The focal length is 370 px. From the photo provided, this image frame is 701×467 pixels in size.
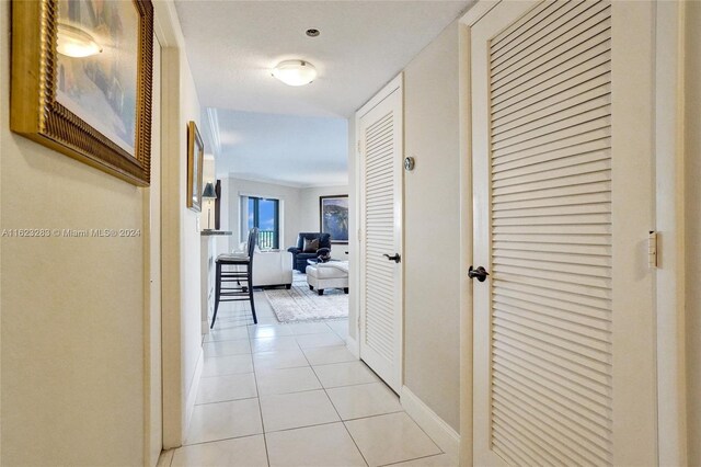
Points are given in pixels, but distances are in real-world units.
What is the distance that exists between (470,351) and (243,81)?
7.23 ft

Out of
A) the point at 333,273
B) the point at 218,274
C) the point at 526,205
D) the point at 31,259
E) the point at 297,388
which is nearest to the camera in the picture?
the point at 31,259

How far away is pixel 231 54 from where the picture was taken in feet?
7.02

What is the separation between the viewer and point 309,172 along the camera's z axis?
327 inches

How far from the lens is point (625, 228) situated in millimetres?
987

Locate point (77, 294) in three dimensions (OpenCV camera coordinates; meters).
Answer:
(-0.59, 0.13, 0.80)

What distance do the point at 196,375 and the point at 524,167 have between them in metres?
2.37

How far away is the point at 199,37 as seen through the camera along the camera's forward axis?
1954 millimetres

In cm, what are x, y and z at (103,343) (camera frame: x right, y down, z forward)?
(-64, 28, 96)

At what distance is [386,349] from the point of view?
2.64 m

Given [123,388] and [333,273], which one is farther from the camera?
[333,273]

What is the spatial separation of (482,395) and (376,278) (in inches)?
52.4

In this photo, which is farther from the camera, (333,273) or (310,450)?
(333,273)

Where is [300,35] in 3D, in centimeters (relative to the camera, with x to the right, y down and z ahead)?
(-26, -104, 195)

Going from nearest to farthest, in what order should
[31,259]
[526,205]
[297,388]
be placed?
[31,259] → [526,205] → [297,388]

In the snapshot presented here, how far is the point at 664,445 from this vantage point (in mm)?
900

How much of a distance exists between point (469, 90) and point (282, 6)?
93 cm

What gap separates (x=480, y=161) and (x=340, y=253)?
8623 millimetres

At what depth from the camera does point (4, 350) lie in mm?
547

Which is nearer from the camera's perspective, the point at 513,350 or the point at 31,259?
the point at 31,259

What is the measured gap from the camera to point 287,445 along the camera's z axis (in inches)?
73.6

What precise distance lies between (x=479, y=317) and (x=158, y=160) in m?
1.62

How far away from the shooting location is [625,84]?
3.21 feet
